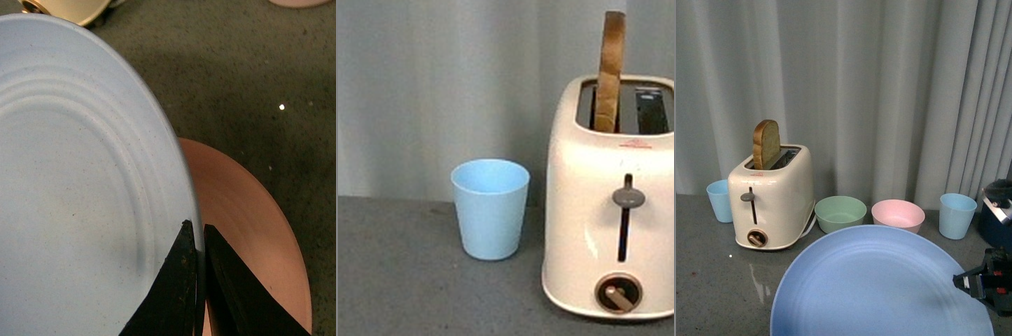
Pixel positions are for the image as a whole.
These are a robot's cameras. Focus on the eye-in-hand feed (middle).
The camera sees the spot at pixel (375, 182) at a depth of seventy-nine centimetres.
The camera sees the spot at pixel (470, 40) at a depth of sixty-eight centimetres.
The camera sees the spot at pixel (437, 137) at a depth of seventy-five centimetres.
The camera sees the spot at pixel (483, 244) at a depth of sixty-four centimetres.
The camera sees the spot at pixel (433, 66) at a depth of seventy-one centimetres.
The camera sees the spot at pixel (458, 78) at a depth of seventy centimetres.
